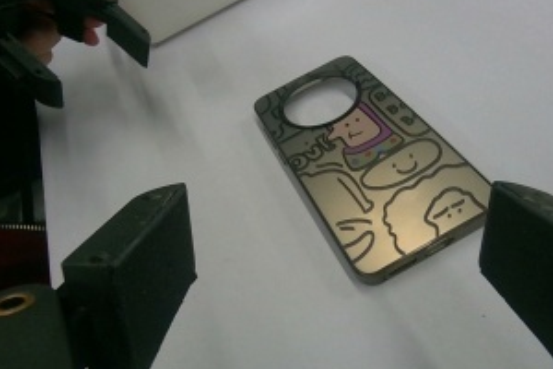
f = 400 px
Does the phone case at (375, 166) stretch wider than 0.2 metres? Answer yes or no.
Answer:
no
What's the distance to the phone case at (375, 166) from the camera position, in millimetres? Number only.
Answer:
215
